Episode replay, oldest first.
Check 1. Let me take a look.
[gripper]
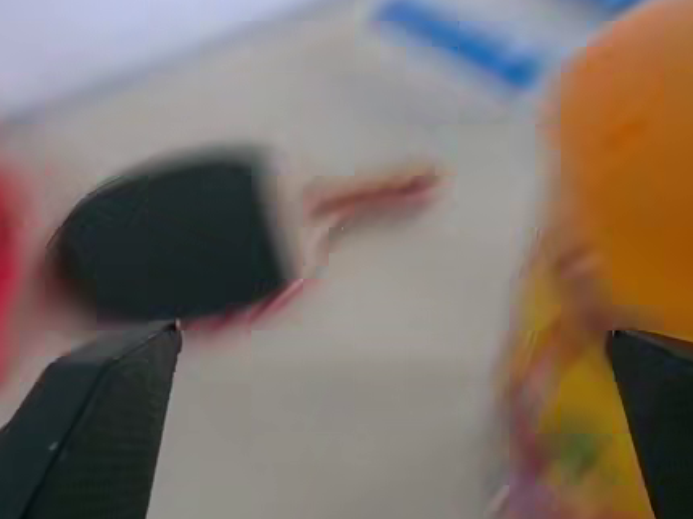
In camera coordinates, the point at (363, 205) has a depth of 14.5 inches.
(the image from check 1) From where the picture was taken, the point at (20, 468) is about 2.4 inches away.
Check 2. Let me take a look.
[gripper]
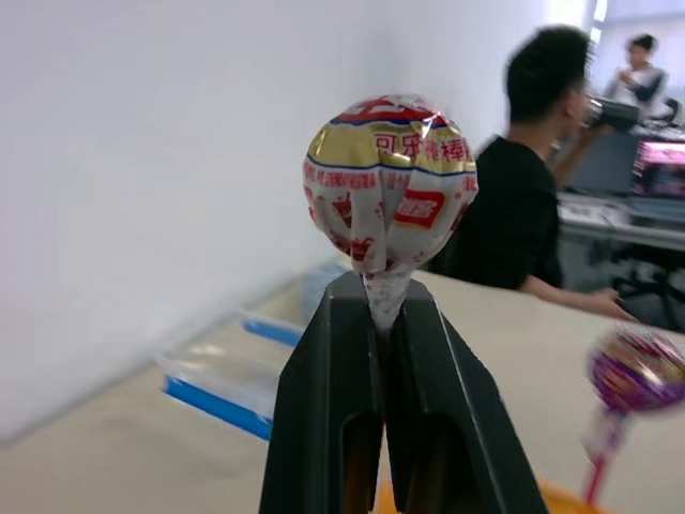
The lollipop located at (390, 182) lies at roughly 2.6 inches from the camera.
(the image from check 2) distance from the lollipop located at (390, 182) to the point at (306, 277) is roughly 25.7 inches
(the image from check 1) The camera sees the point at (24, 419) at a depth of 2.6 inches.
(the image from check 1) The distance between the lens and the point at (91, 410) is 2.7 inches.
